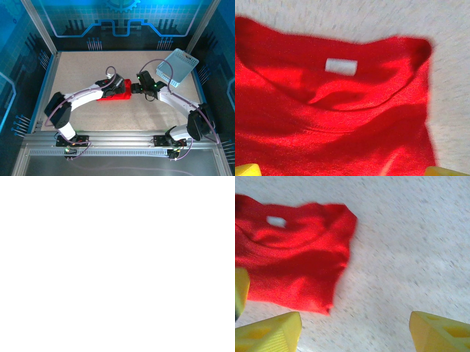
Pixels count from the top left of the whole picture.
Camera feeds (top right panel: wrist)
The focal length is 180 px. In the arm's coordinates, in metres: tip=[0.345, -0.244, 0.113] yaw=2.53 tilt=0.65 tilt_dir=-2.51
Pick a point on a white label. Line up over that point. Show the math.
White label: at (341, 66)
Going straight down, the gripper lands at: (326, 161)
Gap right in the picture: about 0.010 m
Gap up in the picture: about 0.077 m
Picture right, in the arm's axes = (cos(yaw), sin(yaw)) = (cos(2.53), sin(2.53)) = (-0.819, 0.574)
Picture up, in the arm's axes = (-sin(yaw), cos(yaw)) = (-0.574, -0.819)
Move = gap right * picture right + gap up * picture up = 0.010 * (-0.819, 0.574) + 0.077 * (-0.574, -0.819) = (-0.052, -0.057) m
Goal = tip + move = (0.345, -0.244) + (-0.052, -0.057) = (0.293, -0.301) m
Length of the move = sqrt((-0.052)^2 + (-0.057)^2) = 0.077 m
Lined up to begin with (within 0.02 m)? 0.077 >= 0.02, so no
